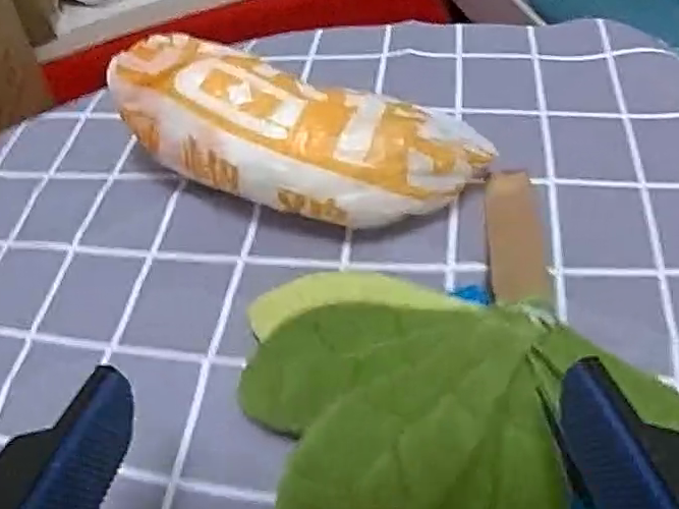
Query: If the camera pans steadily, which direction, right or left, makes the brown cardboard strip drop out of view soonest?
Result: left
Query: Sliding the brown cardboard strip straight sideways out of the frame, which way is the shorter trip, left or right?
Result: right
